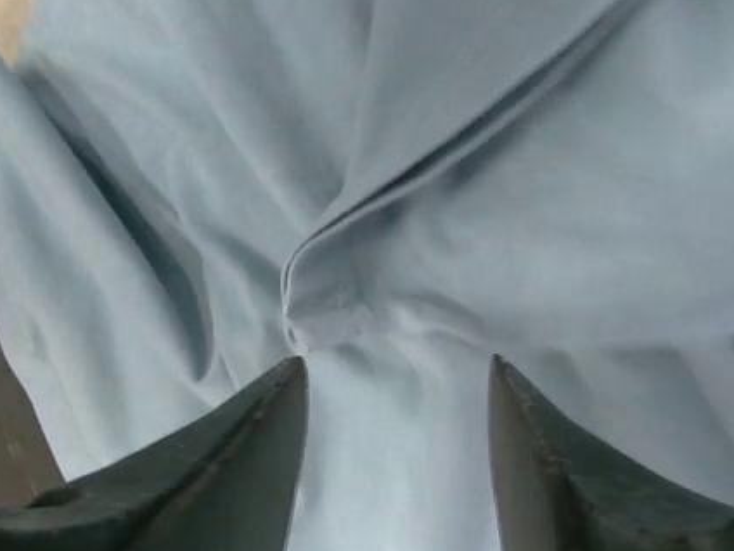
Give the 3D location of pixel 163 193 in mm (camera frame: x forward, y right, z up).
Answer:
(258, -75, 30)

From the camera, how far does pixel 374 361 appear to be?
0.23 m

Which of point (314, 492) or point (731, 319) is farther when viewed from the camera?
point (314, 492)

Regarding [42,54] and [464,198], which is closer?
[464,198]

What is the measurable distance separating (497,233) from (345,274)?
0.149 ft

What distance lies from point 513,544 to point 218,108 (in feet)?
0.59

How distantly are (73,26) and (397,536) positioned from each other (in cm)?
22.2

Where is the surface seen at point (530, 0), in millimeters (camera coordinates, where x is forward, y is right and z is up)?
(173, 42, 71)

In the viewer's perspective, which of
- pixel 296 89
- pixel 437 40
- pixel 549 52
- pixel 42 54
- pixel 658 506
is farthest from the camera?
pixel 42 54

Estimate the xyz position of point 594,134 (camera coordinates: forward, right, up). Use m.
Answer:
(0.170, 0.058, 0.036)

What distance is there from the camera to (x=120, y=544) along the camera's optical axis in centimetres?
6.2

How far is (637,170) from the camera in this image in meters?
0.17

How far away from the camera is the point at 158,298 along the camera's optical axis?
246mm

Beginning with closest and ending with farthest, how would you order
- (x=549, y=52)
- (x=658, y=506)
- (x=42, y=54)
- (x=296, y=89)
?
(x=658, y=506)
(x=549, y=52)
(x=296, y=89)
(x=42, y=54)

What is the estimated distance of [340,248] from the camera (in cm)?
19.3

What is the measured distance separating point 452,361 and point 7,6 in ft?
0.74

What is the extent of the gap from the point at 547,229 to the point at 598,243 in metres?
0.01

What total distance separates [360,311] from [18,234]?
158 millimetres

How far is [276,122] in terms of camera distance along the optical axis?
228mm

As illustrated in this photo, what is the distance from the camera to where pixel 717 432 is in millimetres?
180

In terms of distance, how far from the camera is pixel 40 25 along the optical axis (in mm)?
273

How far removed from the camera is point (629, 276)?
0.565 ft

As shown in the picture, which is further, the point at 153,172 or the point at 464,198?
the point at 153,172
